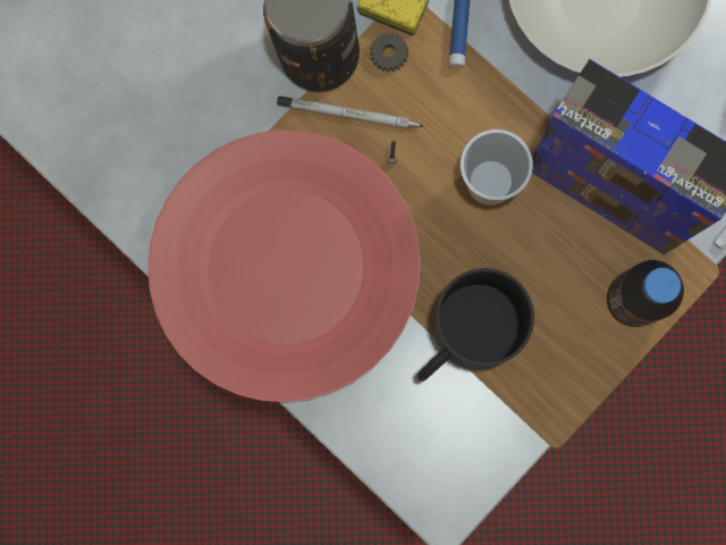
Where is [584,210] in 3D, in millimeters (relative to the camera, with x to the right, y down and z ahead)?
(218, -61, 1120)

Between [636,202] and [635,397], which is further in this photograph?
[635,397]

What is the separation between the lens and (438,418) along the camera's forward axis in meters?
1.103

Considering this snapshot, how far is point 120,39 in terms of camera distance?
1.162 meters

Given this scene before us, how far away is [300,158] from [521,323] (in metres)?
0.269

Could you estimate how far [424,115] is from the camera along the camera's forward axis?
113.8cm

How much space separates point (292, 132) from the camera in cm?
111.8

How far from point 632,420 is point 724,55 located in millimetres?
803

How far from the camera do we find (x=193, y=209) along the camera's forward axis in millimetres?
1123

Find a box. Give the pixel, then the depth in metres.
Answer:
(633, 160), 0.912 metres

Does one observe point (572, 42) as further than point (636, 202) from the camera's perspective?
Yes

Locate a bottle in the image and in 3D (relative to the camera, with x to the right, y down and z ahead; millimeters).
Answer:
[646,293], at (245, 18, 986)

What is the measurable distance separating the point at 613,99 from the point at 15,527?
129.5 centimetres

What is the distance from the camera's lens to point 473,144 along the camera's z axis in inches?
41.66

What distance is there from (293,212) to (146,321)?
0.784m

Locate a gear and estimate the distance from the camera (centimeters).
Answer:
(393, 60), 113.5 centimeters

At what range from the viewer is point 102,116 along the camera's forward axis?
1.153 meters

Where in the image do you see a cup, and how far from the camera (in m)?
(496, 166), 1.125 m

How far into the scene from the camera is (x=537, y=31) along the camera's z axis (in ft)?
3.671

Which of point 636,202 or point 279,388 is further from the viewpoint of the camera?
point 279,388

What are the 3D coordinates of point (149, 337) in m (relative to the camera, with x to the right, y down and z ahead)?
(-0.346, 0.105, 1.844)
